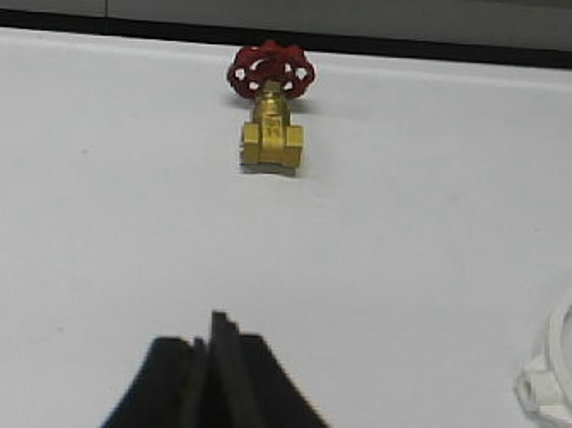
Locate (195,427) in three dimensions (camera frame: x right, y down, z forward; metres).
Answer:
(-0.010, 0.024, 0.096)

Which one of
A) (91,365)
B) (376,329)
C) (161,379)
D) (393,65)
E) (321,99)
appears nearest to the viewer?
(161,379)

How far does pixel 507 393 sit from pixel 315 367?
89mm

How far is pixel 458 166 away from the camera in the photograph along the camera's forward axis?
50.8 cm

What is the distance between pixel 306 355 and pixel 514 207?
166mm

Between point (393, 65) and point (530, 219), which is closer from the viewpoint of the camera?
point (530, 219)

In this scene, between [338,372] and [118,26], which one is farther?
[118,26]

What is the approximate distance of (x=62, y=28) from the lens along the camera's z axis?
552 millimetres

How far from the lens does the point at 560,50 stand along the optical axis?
592 mm

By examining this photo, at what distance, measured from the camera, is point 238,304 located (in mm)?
414

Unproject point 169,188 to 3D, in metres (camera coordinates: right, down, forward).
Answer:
(-0.065, -0.014, 0.462)

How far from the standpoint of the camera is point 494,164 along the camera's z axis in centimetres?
51.4

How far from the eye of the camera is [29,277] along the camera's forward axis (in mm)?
405

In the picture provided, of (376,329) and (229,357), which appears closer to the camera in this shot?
(229,357)

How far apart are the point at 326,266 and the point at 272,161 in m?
0.075

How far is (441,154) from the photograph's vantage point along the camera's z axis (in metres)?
0.515

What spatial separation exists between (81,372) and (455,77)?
32.7 cm

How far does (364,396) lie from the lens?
38.8 cm

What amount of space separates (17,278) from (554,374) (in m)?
0.254

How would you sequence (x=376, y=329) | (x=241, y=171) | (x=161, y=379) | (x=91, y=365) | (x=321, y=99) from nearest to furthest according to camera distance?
(x=161, y=379) → (x=91, y=365) → (x=376, y=329) → (x=241, y=171) → (x=321, y=99)

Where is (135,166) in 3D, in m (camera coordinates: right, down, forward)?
(-0.086, -0.027, 0.471)

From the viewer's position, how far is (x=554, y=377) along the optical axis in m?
0.391

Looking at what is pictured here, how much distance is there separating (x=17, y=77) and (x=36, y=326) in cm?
19.2
